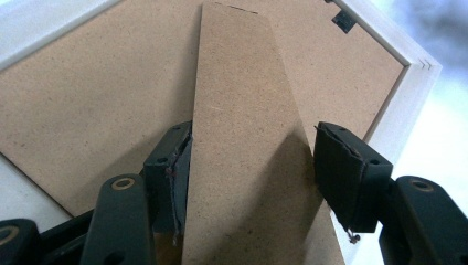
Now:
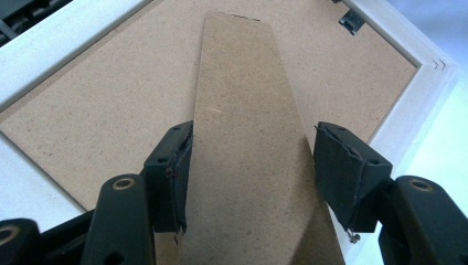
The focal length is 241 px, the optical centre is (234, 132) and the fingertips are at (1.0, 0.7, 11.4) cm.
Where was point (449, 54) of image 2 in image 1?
[433, 56]
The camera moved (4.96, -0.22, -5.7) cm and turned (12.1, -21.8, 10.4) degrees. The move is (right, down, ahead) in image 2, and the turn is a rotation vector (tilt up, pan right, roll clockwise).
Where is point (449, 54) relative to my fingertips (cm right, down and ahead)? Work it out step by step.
Match in image 1: (433, 56)
Lens distortion: small
Without the rotation = (433, 56) rotated by (-12.1, 21.8, -10.4) degrees = (614, 24)
Parallax in x = 614 - 449 = 165 px
Pixels from centre = 614 - 234 = 380 px
Depth = (focal length * move right - pixels from centre * move ahead) / parallax = (241 * 4.96 - 380 * (-5.7)) / 165 = (1195.36 - (-2166)) / 165 = 3361.36 / 165 = 20.4 cm
Right of the camera: about 18.5 cm
Down from the camera: about -6.7 cm
From the fingertips = (right, down, depth) - fingertips = (18.5, -6.7, 20.4) - (1.0, 0.7, 11.4) = (17.5, -7.4, 9.0) cm
Between the fingers? no
